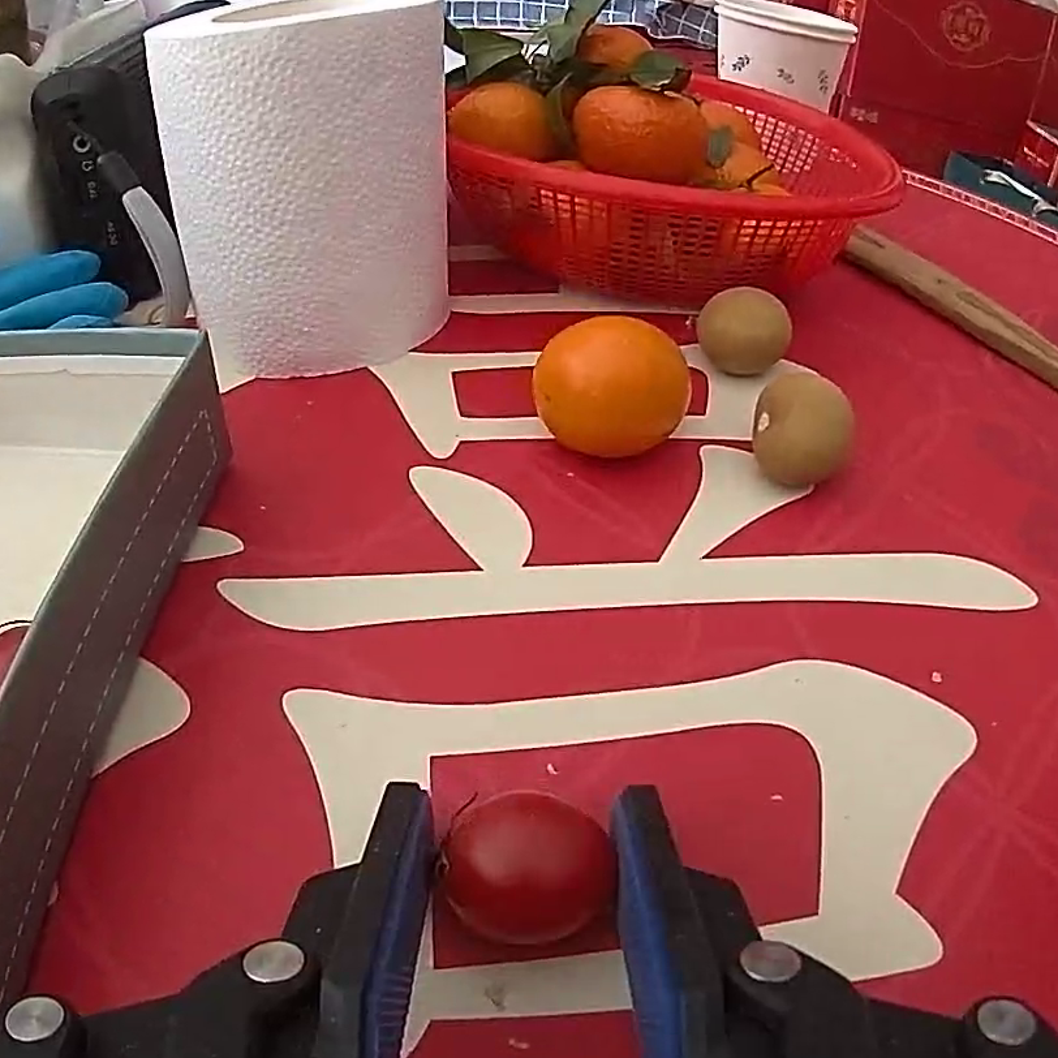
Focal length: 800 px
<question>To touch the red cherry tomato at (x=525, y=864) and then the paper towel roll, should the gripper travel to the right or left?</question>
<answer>Left</answer>
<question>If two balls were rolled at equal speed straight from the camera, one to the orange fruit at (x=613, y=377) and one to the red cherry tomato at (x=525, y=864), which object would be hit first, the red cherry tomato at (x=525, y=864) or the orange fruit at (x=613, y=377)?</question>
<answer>The red cherry tomato</answer>
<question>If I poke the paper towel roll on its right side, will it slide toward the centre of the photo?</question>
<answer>No</answer>
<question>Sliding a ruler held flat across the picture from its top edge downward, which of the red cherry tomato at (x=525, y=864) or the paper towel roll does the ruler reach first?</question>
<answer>The paper towel roll</answer>
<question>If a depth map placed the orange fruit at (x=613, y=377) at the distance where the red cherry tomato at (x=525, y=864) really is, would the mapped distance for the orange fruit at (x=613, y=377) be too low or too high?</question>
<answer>Too low</answer>
